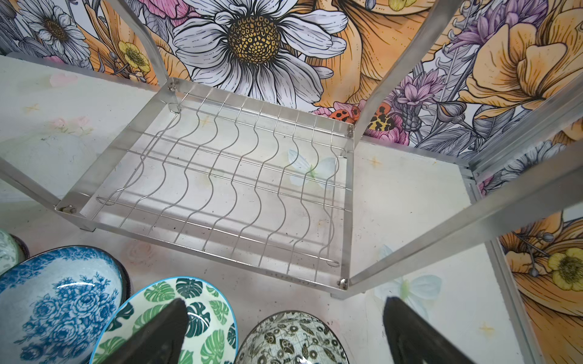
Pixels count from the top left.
> how should the end effector move to reach the black-white floral bowl at (292, 338), relative to itself
Use a full sentence.
Relative to the gripper's fingertips, the black-white floral bowl at (292, 338) is positioned 0.4 inches to the right, 6.3 inches down and 3.1 inches forward.
> In the approach direction, what's the distance between the fingertips and the green-patterned bowl at (211, 338)? Use a full sentence.
Moving straight along its axis, the tool tip reaches the level of the green-patterned bowl at (211, 338) after 3.0 inches.
> Compared with the jaws, is the green-patterned bowl at (211, 338) on the left or the right? Use a full sentence.
Aligning the TCP with the green-patterned bowl at (211, 338) requires a shift to the left.
> In the gripper's own coordinates, how far up or down is the green-patterned bowl at (211, 338) from its approach axis? Use a full sentence.
Aligning the fingers with the green-patterned bowl at (211, 338), as seen in the wrist camera, takes a vertical move of 6.1 inches down.
